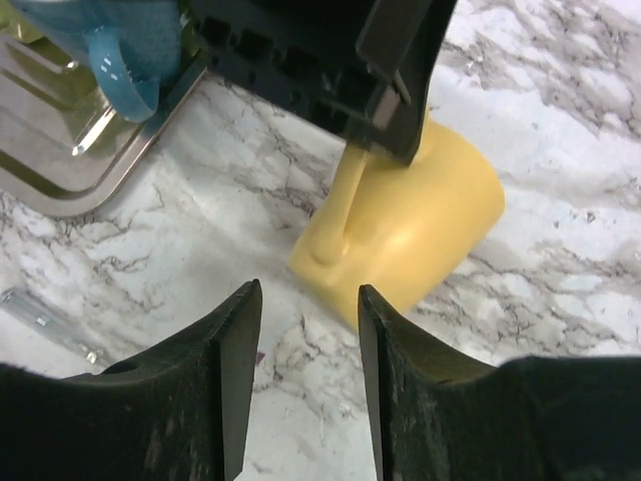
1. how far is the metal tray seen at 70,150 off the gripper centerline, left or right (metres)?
0.166 m to the left
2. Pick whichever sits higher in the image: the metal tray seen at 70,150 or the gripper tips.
the metal tray seen at 70,150
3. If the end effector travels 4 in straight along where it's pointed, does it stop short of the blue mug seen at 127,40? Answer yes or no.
yes
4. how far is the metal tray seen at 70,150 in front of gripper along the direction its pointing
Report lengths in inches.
5.5 in
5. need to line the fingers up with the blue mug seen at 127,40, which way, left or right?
left
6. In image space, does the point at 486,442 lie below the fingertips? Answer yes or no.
yes
